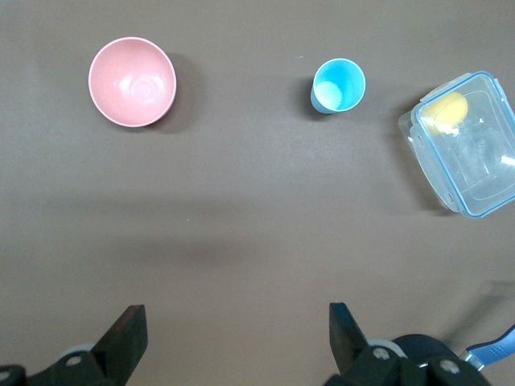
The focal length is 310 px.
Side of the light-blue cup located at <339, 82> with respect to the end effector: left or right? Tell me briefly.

Horizontally, the light-blue cup located at <339, 82> is offset from the gripper to the right.

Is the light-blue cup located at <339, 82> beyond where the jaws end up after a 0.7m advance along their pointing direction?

No.

